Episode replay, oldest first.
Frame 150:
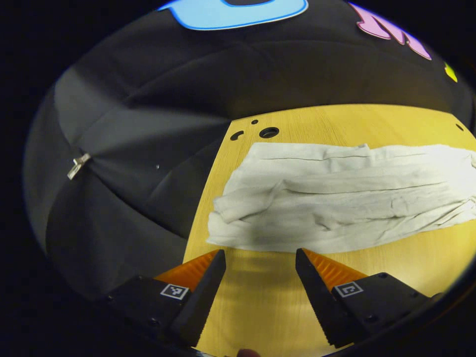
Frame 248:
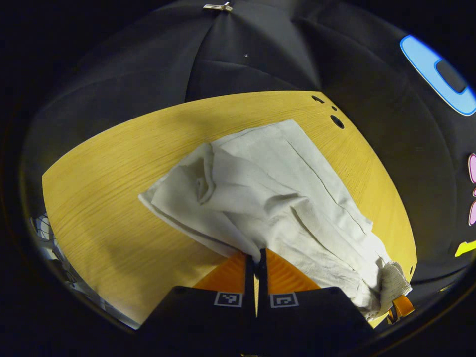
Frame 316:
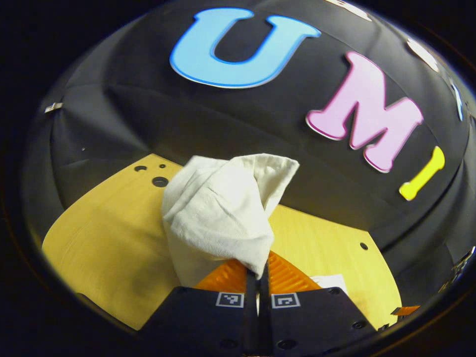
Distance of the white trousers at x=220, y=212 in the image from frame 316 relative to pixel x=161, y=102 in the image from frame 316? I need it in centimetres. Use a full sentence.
Pixel x=161, y=102 in the image from frame 316 and the white trousers at x=220, y=212 in the image from frame 316 sit about 45.0 centimeters from each other.
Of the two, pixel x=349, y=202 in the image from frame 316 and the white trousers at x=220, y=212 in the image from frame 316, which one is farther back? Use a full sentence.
Between pixel x=349, y=202 in the image from frame 316 and the white trousers at x=220, y=212 in the image from frame 316, the one lying at greater depth is pixel x=349, y=202 in the image from frame 316.
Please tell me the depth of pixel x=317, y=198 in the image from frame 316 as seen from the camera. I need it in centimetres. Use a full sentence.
Pixel x=317, y=198 in the image from frame 316 appears at a camera distance of 50.1 centimeters.
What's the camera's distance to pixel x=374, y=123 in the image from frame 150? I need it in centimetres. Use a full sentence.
The scene depth at pixel x=374, y=123 in the image from frame 150 is 29.1 centimeters.
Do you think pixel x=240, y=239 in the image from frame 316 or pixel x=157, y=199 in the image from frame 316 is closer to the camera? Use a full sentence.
Between pixel x=240, y=239 in the image from frame 316 and pixel x=157, y=199 in the image from frame 316, the one closer to the camera is pixel x=240, y=239 in the image from frame 316.
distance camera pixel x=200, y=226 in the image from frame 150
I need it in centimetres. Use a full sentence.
From where the picture was taken, pixel x=200, y=226 in the image from frame 150 is about 28.2 centimeters away.
